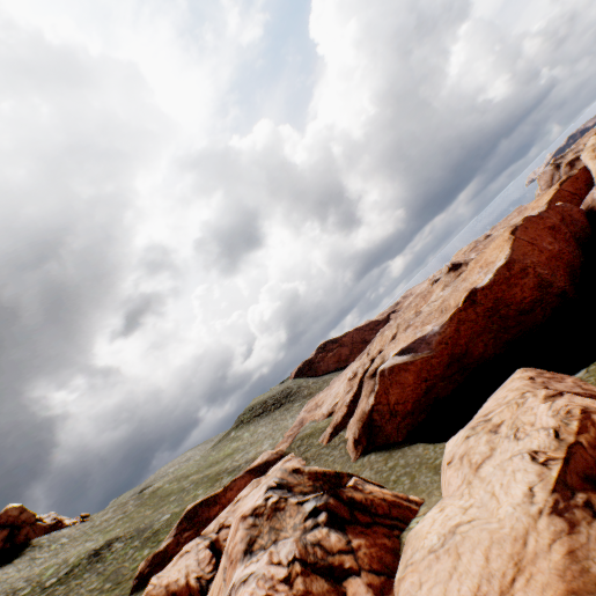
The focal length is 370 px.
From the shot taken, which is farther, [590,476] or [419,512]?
[419,512]

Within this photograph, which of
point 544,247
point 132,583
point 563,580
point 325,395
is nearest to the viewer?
point 563,580

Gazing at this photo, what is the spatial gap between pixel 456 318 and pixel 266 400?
48034 millimetres

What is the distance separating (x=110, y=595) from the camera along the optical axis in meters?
33.2

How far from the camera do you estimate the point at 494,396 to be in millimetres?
25074

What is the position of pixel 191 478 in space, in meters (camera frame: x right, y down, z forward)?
(-15.68, 26.43, 54.86)

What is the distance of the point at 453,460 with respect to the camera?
19.7 meters

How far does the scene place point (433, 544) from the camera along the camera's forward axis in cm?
1492

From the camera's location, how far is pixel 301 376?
80.3 metres

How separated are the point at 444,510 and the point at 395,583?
3.78 metres

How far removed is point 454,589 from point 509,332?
2779 centimetres

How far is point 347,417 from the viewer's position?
4050 centimetres

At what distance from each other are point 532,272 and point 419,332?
1182 cm

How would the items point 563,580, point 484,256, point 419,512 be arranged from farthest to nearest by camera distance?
1. point 484,256
2. point 419,512
3. point 563,580

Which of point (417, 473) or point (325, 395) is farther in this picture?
point (325, 395)

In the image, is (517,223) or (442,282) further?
(442,282)

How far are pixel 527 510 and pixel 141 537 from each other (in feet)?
138

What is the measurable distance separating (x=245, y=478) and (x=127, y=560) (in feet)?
47.7

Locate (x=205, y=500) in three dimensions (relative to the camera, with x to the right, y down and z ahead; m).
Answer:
(-9.00, 19.55, 36.28)

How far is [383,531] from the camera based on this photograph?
709 inches

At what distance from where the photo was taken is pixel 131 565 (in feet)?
120

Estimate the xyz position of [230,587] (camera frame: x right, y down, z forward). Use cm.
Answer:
(-309, 1321, 1733)

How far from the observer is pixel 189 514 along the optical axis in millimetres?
35523
